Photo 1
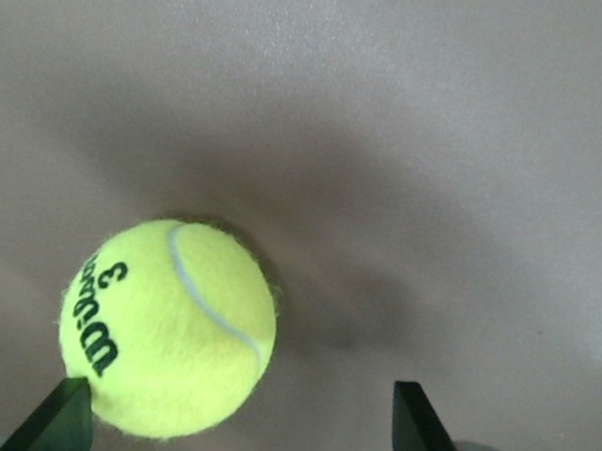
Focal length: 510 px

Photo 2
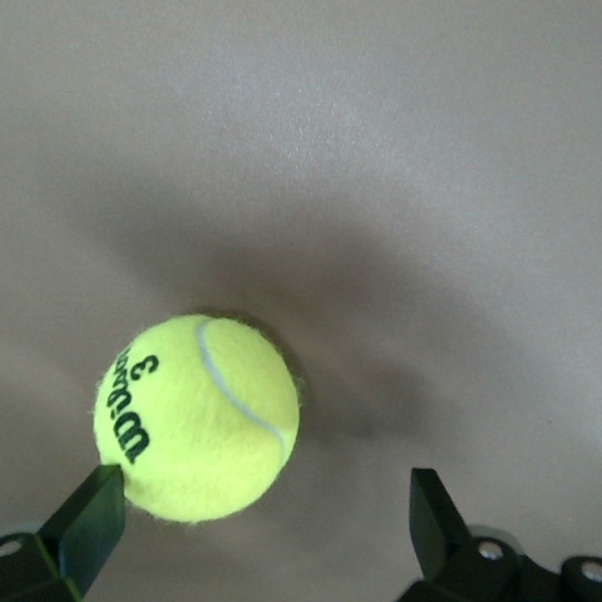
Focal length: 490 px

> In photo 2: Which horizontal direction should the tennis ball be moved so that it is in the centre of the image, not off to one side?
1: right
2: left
1
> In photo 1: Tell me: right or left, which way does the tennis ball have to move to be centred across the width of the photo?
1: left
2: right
2
